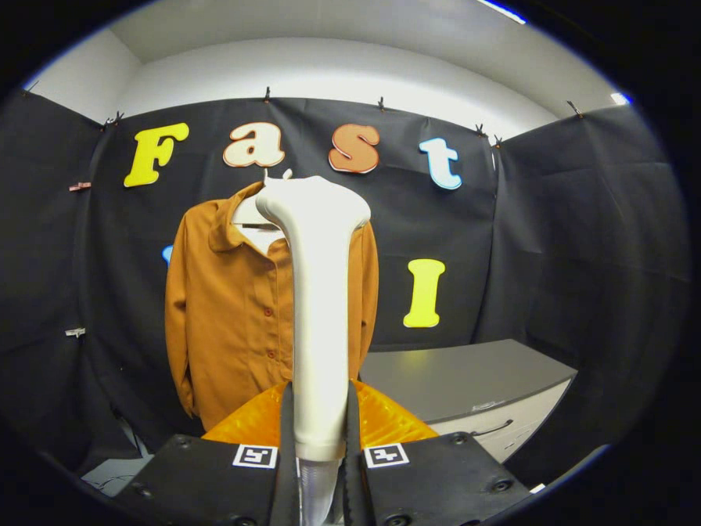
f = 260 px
distance from the white plastic garment steamer seen at column 315, row 294 to the surface at column 428, row 293: 38.5 in
real distance the surface at column 185, row 119 to the surface at column 378, row 376: 50.6 in
3D dist the surface at column 151, row 178 to the surface at column 529, row 192: 63.9 in
